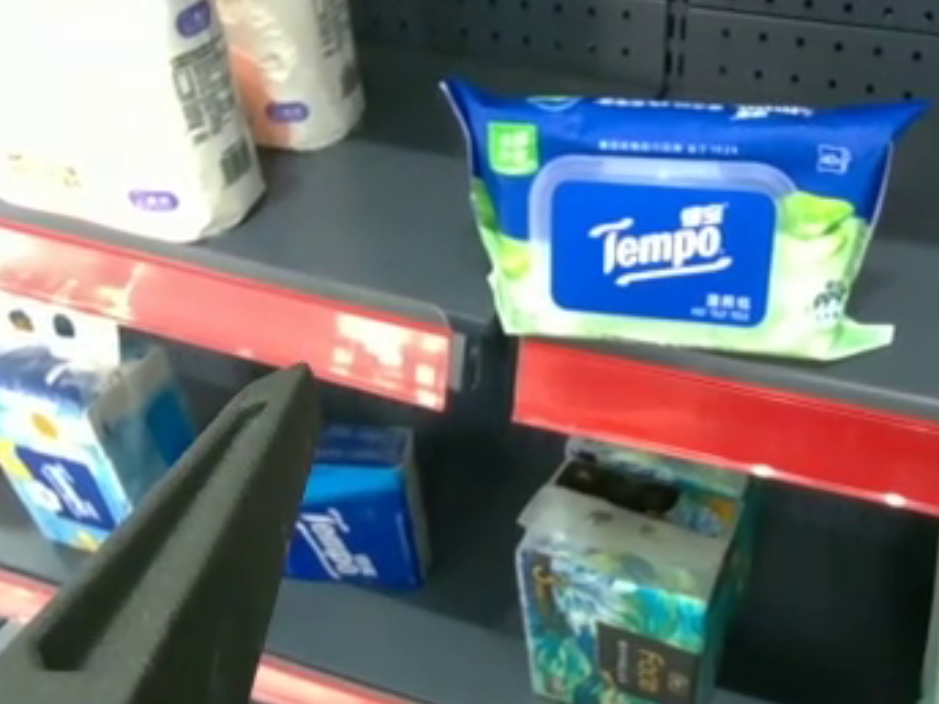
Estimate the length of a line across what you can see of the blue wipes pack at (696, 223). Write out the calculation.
Actual size: about 17.2 cm
Opposite edges: (475, 212), (868, 232)
Size in the image = sqrt((868 - 475)^2 + (232 - 212)^2) = 394 px
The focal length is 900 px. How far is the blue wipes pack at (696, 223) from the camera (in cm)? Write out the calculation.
Depth = focal length * actual size / size in the image = 900 * 17.2 / 394 = 39.3 cm
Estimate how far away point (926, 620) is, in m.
0.778
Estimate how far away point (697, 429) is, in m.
0.404
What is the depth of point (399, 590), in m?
0.790
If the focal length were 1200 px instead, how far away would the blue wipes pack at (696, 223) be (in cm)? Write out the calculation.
Depth = focal length * actual size / size in the image = 1200 * 17.2 / 394 = 52.4 cm
